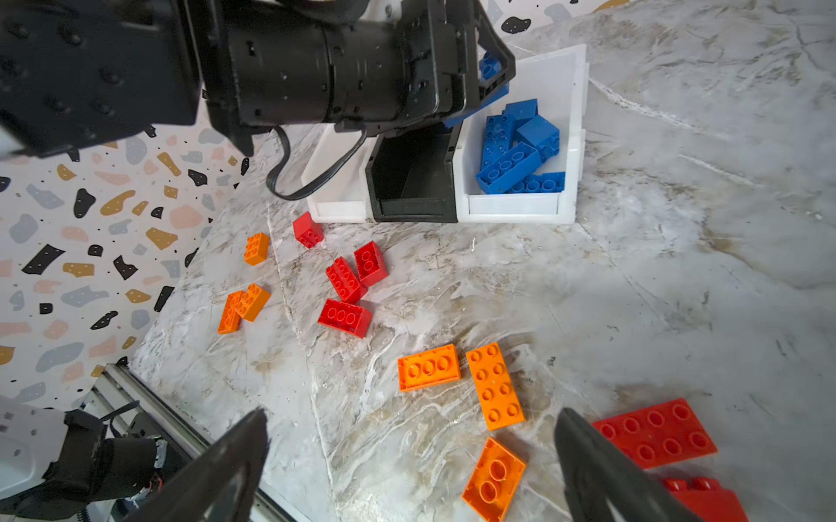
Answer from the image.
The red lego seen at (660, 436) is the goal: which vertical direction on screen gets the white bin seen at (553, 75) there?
Down
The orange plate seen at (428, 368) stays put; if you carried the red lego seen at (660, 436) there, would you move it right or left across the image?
Left
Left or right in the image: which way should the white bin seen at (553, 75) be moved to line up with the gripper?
Left
